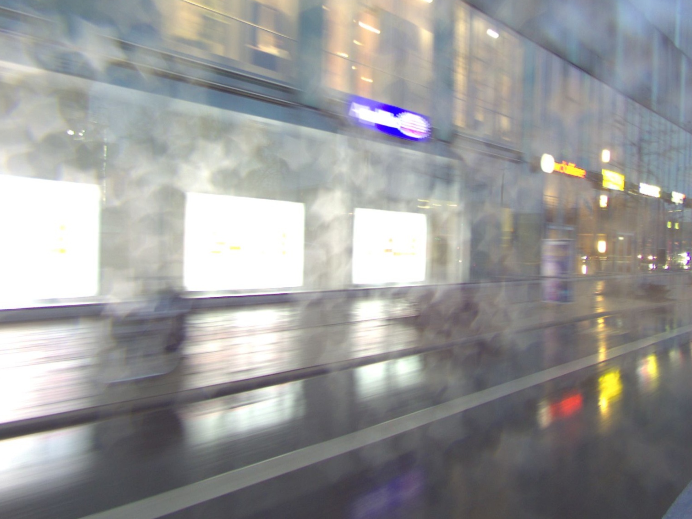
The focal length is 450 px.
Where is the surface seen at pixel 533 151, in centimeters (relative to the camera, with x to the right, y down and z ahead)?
(726, -403, 1747)

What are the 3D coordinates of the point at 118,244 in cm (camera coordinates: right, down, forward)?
(-427, -28, 856)

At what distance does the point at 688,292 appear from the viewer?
16.8 metres

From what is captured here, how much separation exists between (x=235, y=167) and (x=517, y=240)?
11.4 metres

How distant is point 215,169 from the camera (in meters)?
10.7

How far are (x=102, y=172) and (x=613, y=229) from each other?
22529 mm

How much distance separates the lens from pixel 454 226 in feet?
29.4

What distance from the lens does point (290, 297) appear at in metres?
10.9

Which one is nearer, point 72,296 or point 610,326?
point 72,296

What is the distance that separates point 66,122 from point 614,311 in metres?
12.7

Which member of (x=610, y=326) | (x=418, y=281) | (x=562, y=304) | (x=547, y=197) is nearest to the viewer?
(x=610, y=326)

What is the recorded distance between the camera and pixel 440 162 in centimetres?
859

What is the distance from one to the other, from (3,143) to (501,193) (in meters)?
14.0

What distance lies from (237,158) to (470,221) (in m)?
8.06

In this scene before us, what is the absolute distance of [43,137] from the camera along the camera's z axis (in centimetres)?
772

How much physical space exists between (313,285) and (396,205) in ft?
11.5

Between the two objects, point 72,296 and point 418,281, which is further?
point 418,281

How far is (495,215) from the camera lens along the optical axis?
630 inches

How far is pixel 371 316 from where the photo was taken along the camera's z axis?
9.32 metres

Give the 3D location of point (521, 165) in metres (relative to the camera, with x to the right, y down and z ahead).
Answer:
(6.58, -3.41, 16.91)

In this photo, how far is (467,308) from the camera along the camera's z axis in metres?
8.14

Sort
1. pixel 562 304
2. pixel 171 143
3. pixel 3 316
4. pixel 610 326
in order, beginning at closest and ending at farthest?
pixel 3 316
pixel 610 326
pixel 171 143
pixel 562 304

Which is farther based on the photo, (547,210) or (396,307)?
(547,210)
